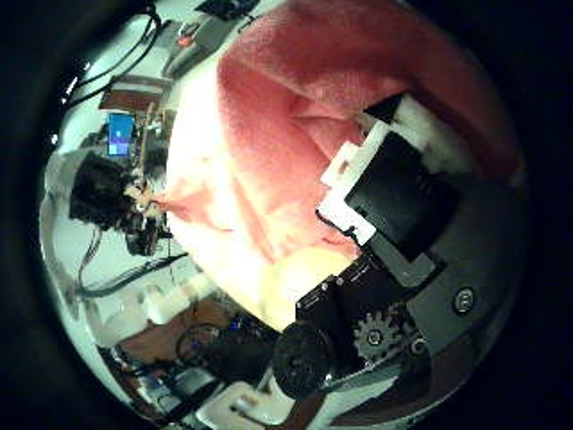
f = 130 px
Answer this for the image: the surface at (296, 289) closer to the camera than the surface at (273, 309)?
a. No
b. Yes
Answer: b
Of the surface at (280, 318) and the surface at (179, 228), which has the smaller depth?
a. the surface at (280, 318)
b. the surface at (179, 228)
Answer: a
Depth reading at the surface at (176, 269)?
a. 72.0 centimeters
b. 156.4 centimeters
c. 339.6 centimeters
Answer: b
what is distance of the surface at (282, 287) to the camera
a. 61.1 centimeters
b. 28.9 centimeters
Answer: b
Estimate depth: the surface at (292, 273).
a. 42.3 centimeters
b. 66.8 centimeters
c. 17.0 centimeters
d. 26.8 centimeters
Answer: d
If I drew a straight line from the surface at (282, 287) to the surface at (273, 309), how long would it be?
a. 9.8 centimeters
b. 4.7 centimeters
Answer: a
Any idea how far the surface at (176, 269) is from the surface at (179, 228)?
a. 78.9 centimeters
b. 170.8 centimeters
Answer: b
